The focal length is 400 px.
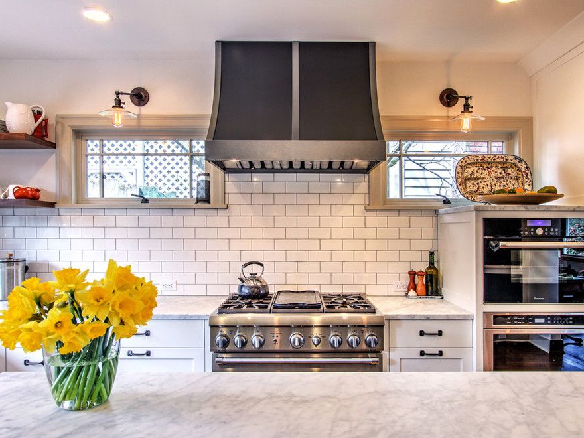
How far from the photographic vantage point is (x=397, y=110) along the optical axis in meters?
2.92

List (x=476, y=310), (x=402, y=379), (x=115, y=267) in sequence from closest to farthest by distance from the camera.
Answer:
(x=115, y=267) < (x=402, y=379) < (x=476, y=310)

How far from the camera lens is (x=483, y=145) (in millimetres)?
3046

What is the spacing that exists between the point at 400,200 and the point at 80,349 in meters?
2.53

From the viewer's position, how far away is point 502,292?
7.53 feet

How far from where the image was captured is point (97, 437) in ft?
2.80

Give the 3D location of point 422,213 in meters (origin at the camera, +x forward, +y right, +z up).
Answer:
(2.92, 0.96, 0.04)

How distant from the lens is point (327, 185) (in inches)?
115

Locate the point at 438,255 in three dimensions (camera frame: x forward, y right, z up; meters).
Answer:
(2.90, 1.08, -0.27)

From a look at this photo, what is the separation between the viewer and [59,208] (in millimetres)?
2906

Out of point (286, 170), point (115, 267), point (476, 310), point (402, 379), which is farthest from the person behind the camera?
point (286, 170)

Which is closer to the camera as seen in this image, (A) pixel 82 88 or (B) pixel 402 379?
(B) pixel 402 379

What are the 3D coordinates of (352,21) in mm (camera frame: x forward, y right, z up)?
(2323, 356, 1159)

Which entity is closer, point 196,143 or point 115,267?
point 115,267

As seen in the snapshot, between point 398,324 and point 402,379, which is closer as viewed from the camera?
point 402,379

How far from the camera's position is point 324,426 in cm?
91

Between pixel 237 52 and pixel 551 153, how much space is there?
2.20 m

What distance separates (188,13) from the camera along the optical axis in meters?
2.24

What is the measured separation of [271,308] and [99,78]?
2094 mm

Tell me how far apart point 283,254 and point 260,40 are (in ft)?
4.82

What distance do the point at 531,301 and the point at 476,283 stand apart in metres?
0.34

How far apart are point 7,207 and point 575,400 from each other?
3227 millimetres

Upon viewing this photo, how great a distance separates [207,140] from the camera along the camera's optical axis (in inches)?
89.4
